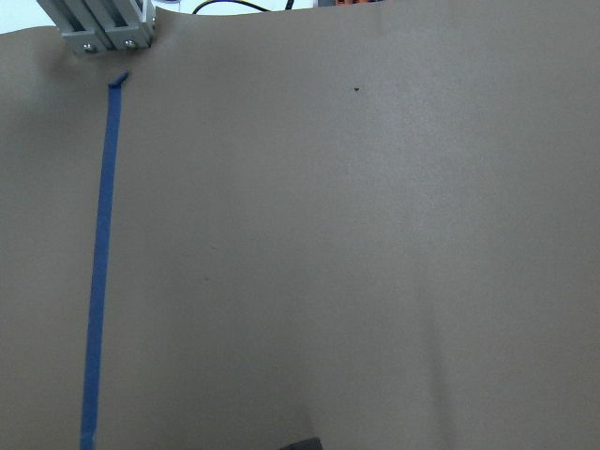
What's the spatial distance between the spot at pixel x=435, y=119 and the spot at pixel x=538, y=361? [m] A rough figure will do. Answer: around 0.17m
Is the spot at pixel x=124, y=67 less than 0.22m out from the lens? Yes or no? Answer: no
Depth to the spot at pixel x=538, y=361, please. [m] A rough figure will do. Answer: around 0.26m
How far back from the lens is the spot at pixel x=155, y=317? [m] A rough figure will do. Answer: around 0.29m
Camera-to-spot at pixel x=435, y=119 range? [m] A rough figure will do. Answer: around 0.32m
